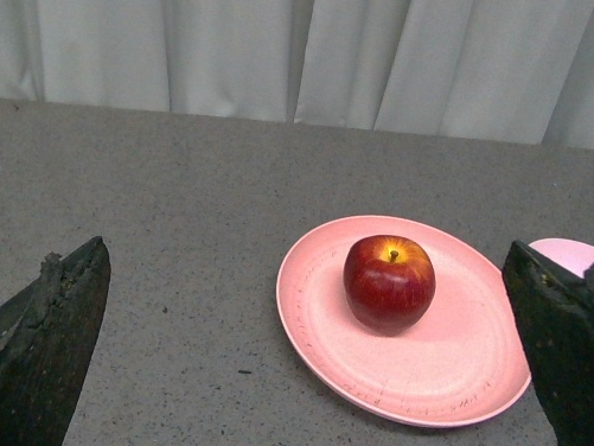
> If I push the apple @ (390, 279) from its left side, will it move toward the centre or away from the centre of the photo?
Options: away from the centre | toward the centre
away from the centre
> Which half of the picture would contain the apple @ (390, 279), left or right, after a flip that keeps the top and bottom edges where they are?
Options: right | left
left
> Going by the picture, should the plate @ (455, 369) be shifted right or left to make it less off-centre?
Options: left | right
left
